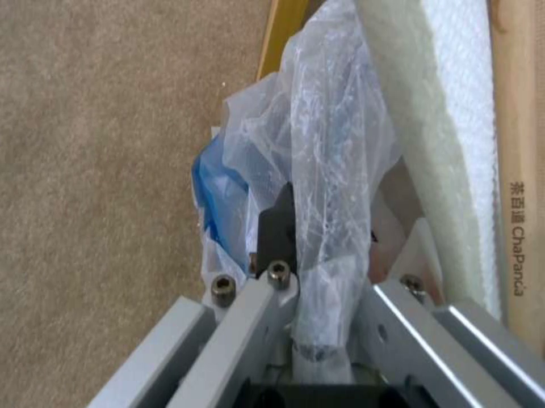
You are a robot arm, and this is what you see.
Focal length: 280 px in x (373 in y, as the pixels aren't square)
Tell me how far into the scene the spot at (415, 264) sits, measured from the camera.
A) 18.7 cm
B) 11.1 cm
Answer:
B
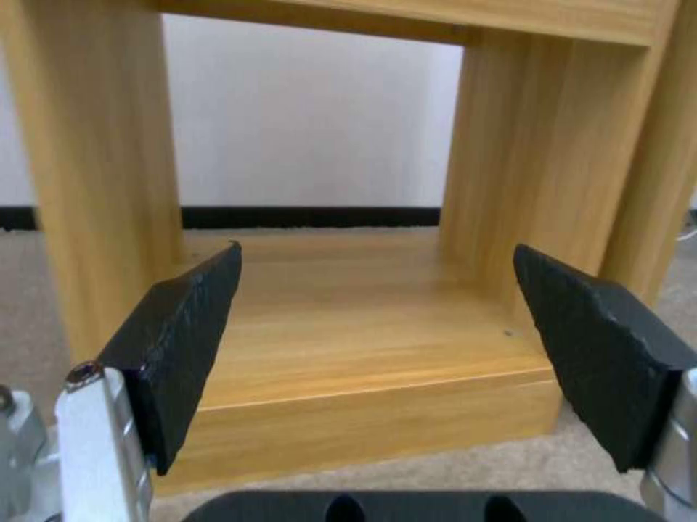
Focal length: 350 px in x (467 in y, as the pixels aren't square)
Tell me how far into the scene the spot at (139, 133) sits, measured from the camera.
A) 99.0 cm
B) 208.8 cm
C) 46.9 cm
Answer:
C
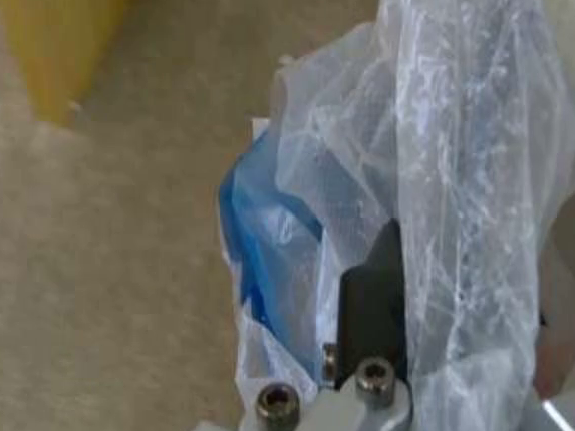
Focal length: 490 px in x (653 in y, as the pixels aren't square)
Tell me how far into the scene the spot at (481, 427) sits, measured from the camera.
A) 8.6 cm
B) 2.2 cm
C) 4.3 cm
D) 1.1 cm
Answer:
A
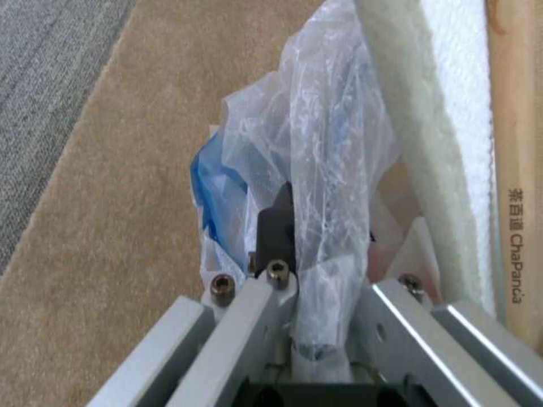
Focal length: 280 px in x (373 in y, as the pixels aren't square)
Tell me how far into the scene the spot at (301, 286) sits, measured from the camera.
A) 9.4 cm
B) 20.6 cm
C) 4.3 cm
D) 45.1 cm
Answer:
A
